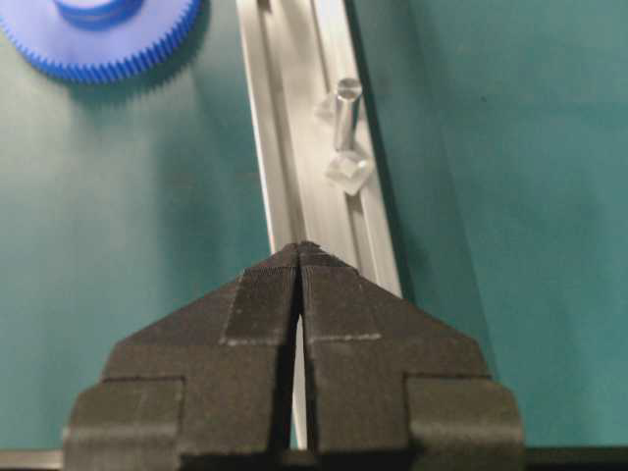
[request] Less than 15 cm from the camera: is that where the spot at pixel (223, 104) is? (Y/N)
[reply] N
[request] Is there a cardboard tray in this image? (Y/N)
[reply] N
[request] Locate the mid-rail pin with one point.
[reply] (344, 109)
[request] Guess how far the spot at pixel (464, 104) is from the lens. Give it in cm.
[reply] I'd say 36 cm.
